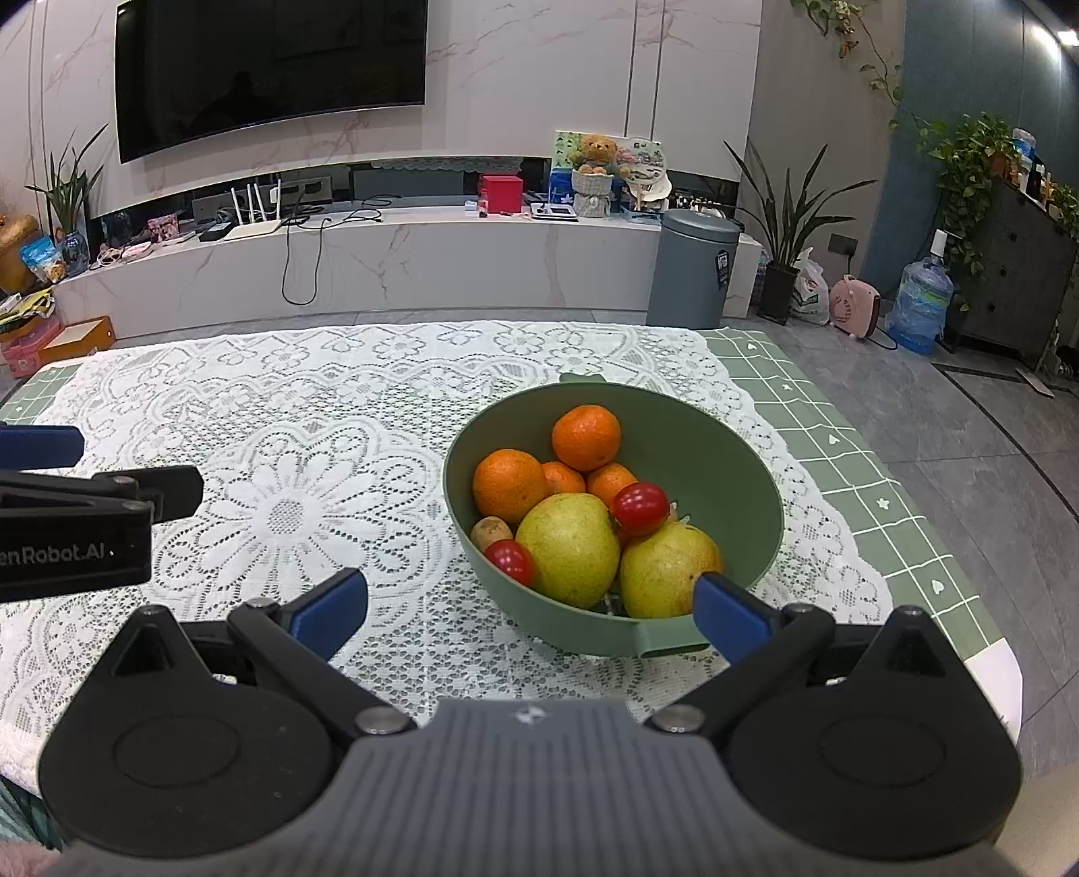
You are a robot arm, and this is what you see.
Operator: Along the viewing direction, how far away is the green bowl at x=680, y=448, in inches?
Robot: ~13.8 in
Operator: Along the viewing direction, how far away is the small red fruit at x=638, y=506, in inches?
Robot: ~11.0 in
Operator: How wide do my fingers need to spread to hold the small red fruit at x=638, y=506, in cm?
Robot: ~3.1 cm
